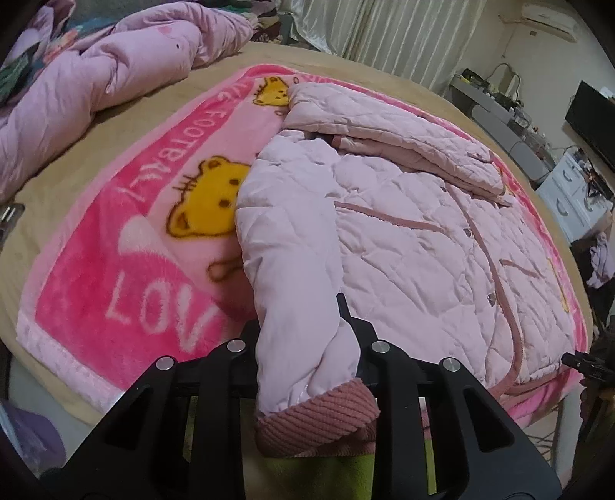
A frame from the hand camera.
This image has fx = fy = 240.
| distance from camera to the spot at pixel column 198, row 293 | 16.1 centimetres |
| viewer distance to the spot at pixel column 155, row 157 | 27.3 centimetres |
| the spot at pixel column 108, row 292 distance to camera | 14.3 centimetres |
